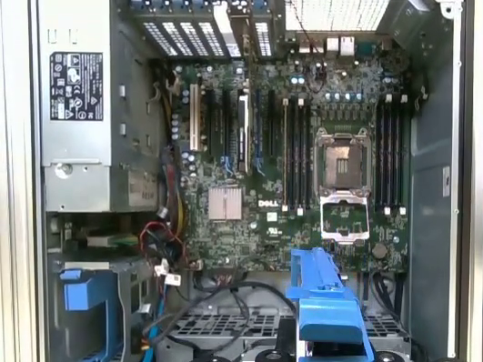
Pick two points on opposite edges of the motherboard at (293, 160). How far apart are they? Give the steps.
Actual size ~ 30.9 cm
Endpoints: (181, 160), (407, 160)
Apparent size = 407 - 181 = 226 px
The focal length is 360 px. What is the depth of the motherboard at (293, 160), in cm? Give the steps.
Distance from the camera = focal length * actual size / apparent size = 360 * 30.9 / 226 = 49.2 cm
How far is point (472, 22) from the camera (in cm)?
34.8
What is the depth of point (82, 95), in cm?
34.2
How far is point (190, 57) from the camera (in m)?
0.482
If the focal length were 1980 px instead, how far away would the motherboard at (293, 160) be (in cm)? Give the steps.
Distance from the camera = focal length * actual size / apparent size = 1980 * 30.9 / 226 = 270.7 cm
